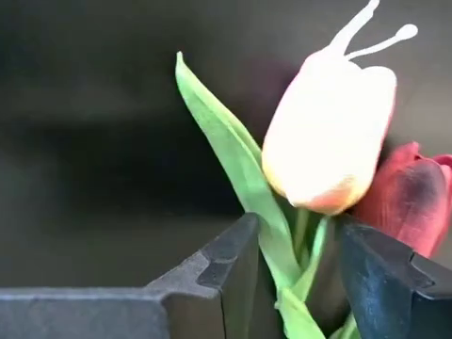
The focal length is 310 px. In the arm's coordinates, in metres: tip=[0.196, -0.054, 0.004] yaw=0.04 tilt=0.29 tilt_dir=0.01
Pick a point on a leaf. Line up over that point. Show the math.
Leaf: at (287, 254)
Spot straight below the gripper: (298, 225)
Gap right in the image: about -0.006 m
Gap up in the image: about -0.007 m
Image right, in the arm's axes = (cos(yaw), sin(yaw)) = (cos(0.04), sin(0.04)) = (0.999, 0.040)
Image up, in the arm's axes = (-sin(yaw), cos(yaw)) = (-0.040, 0.999)
Move = gap right * image right + gap up * image up = -0.006 * (0.999, 0.040) + (-0.007) * (-0.040, 0.999) = (-0.006, -0.007) m
Target = tip + move = (0.196, -0.054) + (-0.006, -0.007) = (0.190, -0.061) m
Length of the move = sqrt((-0.006)^2 + (-0.007)^2) = 0.009 m
Lined up before the move (within 0.02 m)? 0.009 < 0.02, so yes
